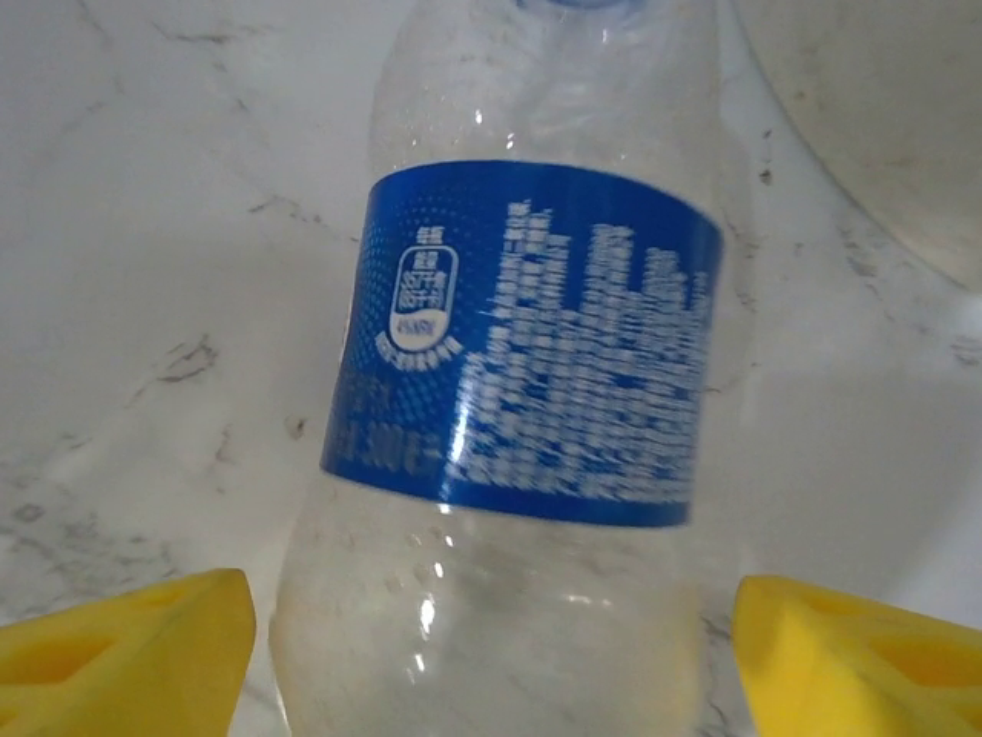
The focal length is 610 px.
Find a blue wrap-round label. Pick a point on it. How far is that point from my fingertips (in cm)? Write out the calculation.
Where the fingertips would meet: at (494, 606), depth ≈ 9.3 cm
Blue wrap-round label: at (523, 364), depth ≈ 7.1 cm
Forward = object depth - fingertip depth = 7.1 - 9.3 = -2.2 cm
Right of the fingertips ≈ 0.3 cm
Down from the fingertips ≈ -3.7 cm
Total distance = sqrt(forward^2 + right^2 + down^2) = sqrt((-2.2)^2 + 0.3^2 + (-3.7)^2) = 4.3 cm
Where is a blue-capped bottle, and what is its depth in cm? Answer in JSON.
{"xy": [485, 582], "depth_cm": 12.5}
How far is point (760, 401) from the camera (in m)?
0.130
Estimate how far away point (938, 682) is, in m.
0.070
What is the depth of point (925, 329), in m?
0.132
